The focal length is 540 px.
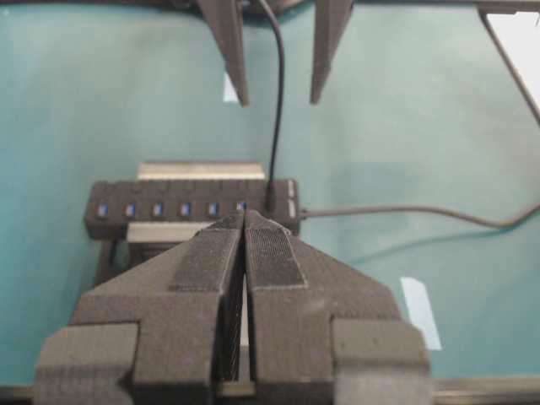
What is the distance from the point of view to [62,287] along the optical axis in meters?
0.411

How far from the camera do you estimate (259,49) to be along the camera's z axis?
2.066ft

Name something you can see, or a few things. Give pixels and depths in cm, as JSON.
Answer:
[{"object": "hub", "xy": [186, 207], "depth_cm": 41.0}]

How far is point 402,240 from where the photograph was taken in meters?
0.449

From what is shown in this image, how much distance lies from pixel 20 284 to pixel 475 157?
1.377 feet

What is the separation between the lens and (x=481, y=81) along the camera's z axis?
599 millimetres

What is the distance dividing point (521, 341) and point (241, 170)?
0.249 metres

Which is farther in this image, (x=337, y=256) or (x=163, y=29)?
(x=163, y=29)

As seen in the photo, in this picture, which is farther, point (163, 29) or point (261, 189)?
point (163, 29)

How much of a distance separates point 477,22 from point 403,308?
0.448m

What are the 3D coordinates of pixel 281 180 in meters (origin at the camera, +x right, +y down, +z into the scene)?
(0.017, -0.015, 0.430)

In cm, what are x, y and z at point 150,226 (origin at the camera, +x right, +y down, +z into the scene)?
(-8.1, 2.0, 39.8)

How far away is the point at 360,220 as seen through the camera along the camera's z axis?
46.1 cm

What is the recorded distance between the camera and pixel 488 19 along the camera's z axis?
2.262ft

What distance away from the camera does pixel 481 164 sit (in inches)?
20.13

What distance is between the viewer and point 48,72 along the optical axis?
0.591 meters

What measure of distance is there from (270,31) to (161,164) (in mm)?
285
